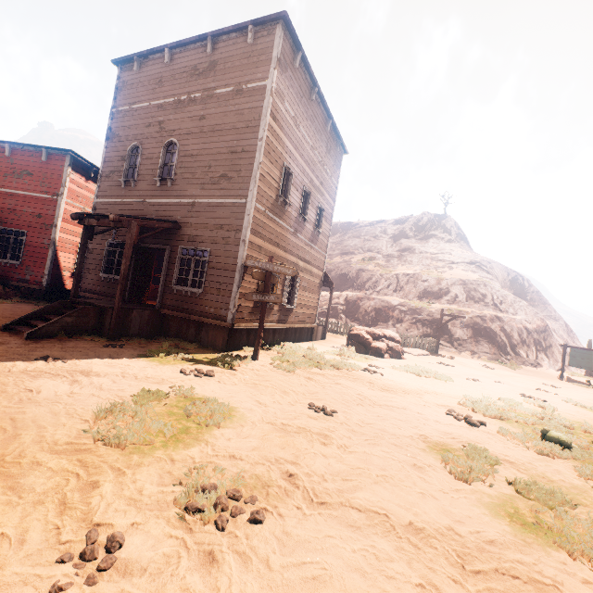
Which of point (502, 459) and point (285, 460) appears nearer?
point (285, 460)

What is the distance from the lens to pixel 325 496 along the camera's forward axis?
323 centimetres

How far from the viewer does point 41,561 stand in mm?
2008

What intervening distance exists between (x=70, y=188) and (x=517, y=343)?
30.2m

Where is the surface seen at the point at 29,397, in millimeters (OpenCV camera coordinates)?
(-3934, 1493, 4363)

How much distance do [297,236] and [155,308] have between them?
6473 mm

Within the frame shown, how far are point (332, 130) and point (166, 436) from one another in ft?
51.2

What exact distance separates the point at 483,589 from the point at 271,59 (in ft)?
42.1

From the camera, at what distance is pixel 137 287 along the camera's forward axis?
11.8 m

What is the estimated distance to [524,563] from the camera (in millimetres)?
2730

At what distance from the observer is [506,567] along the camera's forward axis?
8.61 feet

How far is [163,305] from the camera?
1070 cm

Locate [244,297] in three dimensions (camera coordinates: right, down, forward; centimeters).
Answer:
(-176, 5, 995)

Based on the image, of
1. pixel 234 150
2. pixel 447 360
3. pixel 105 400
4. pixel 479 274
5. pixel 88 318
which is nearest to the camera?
pixel 105 400

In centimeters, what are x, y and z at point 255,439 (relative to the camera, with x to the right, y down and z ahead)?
(-59, 206, 426)

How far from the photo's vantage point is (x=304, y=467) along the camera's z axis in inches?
147

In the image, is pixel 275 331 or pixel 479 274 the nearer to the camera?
pixel 275 331

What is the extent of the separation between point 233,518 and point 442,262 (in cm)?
3831

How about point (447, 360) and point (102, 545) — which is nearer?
point (102, 545)

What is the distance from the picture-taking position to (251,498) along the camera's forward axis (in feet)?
9.69

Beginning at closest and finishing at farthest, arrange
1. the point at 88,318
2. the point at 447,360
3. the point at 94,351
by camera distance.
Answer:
the point at 94,351
the point at 88,318
the point at 447,360

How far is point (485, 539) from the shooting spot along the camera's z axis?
296 cm

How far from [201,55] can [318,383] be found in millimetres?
12487
